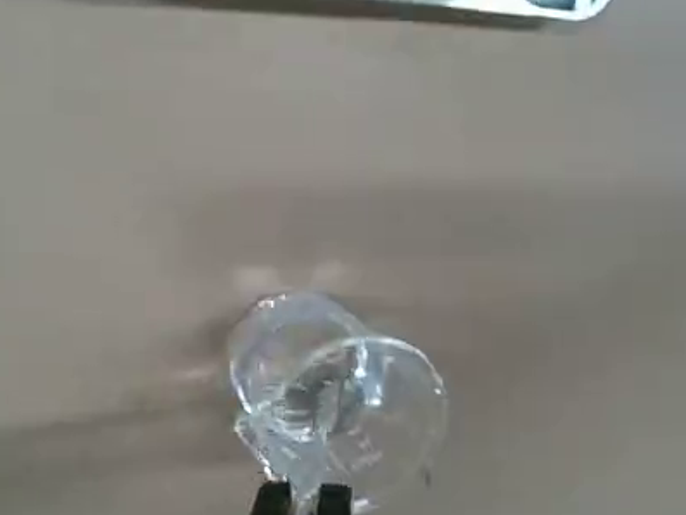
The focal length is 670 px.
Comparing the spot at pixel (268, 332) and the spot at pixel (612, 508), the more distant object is the spot at pixel (612, 508).
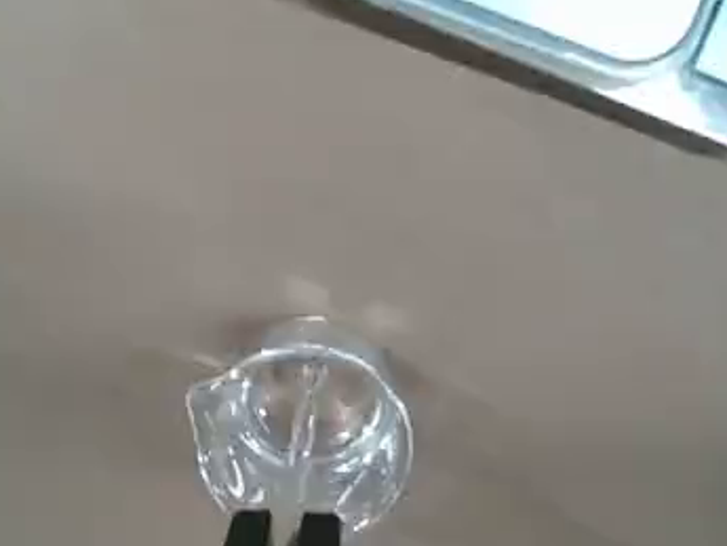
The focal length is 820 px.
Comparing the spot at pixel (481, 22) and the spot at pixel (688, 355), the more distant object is the spot at pixel (688, 355).
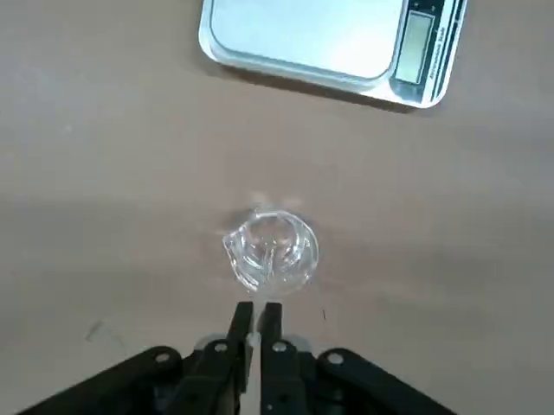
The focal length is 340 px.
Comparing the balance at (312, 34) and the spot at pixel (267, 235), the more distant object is the spot at pixel (267, 235).
